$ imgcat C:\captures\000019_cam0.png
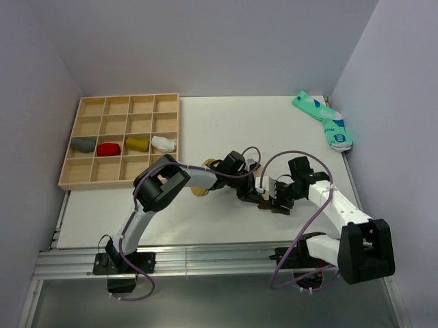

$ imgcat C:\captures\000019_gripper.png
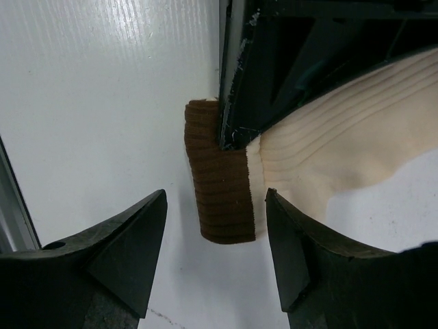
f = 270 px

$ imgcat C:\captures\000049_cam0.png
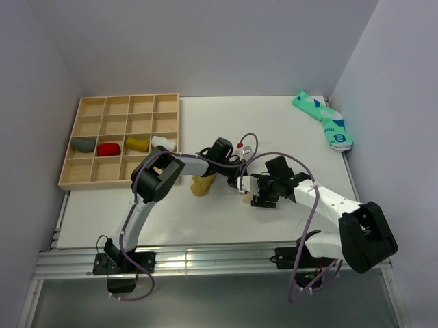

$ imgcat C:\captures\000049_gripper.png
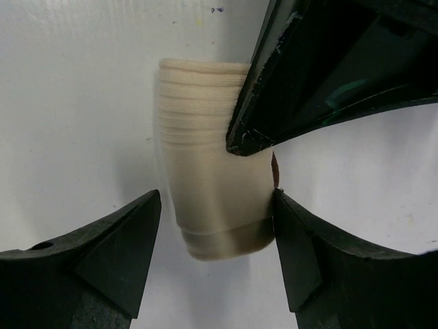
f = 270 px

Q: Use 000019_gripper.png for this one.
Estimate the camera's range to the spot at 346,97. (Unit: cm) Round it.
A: 16 centimeters
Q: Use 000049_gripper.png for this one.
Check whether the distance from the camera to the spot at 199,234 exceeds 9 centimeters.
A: yep
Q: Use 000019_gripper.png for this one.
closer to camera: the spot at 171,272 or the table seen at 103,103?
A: the table seen at 103,103
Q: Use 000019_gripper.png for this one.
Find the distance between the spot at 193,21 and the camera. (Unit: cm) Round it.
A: 15 centimeters
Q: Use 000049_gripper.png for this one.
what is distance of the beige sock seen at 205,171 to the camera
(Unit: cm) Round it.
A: 13 centimeters
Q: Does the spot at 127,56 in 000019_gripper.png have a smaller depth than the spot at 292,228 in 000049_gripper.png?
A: nope
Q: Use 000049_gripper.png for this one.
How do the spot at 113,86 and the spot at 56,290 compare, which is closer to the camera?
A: the spot at 56,290
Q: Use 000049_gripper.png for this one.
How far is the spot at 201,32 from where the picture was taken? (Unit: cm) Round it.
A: 13 centimeters
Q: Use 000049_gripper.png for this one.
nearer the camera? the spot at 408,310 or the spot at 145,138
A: the spot at 408,310
